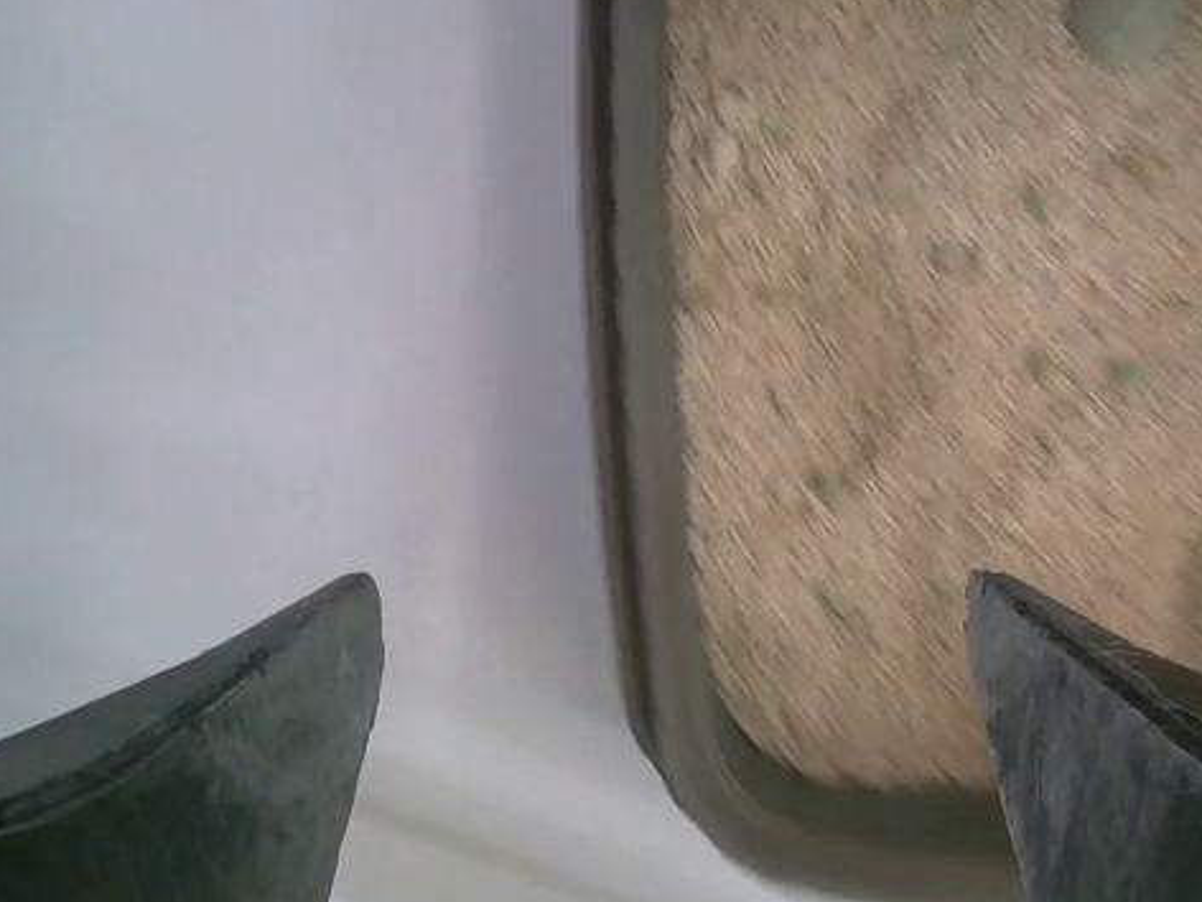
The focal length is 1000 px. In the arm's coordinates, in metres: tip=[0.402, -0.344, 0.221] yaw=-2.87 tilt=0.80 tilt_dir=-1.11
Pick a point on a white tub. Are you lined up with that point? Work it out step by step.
White tub: at (235, 263)
Going straight down, the gripper lands at: (785, 483)
Gap right in the picture ~ -0.207 m
Gap up in the picture ~ 0.080 m
Picture right, in the arm's axes = (cos(yaw), sin(yaw)) = (cos(-2.87), sin(-2.87)) = (-0.963, -0.268)
Picture up, in the arm's axes = (-sin(yaw), cos(yaw)) = (0.268, -0.963)
Move = gap right * picture right + gap up * picture up = -0.207 * (-0.963, -0.268) + 0.080 * (0.268, -0.963) = (0.221, -0.022) m
New position = tip + move = (0.402, -0.344) + (0.221, -0.022) = (0.623, -0.366) m
Length of the move = sqrt(0.221**2 + (-0.022)**2) = 0.222 m
Lined up (within 0.02 m)? 0.222 >= 0.02, so no
